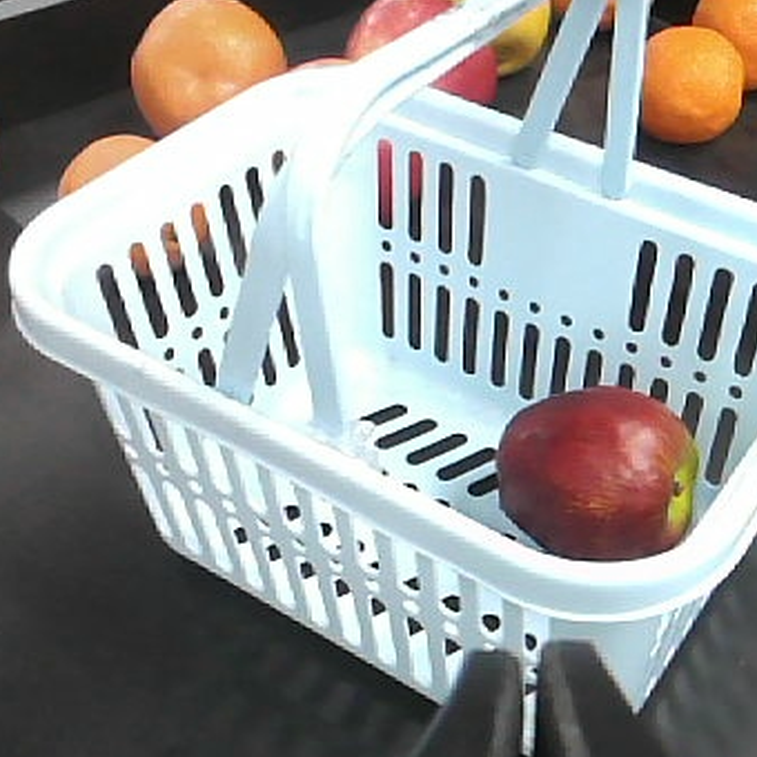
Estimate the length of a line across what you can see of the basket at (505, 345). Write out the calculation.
True span: about 25.5 cm
Edges: (193, 559), (728, 194)
Span in the image = sqrt((728 - 193)^2 + (559 - 194)^2) = 648 px
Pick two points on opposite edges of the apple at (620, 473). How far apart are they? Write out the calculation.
True span: about 8.2 cm
Edges: (497, 473), (697, 473)
Span in the image = 697 - 497 = 200 px
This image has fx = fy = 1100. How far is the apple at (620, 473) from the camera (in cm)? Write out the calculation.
Distance from the camera = focal length * true span / span in the image = 1100 * 8.2 / 200 = 45.1 cm
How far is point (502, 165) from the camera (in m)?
0.45
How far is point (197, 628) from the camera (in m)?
0.45
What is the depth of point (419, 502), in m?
0.30
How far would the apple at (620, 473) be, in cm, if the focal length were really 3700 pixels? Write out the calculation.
Distance from the camera = focal length * true span / span in the image = 3700 * 8.2 / 200 = 151.7 cm
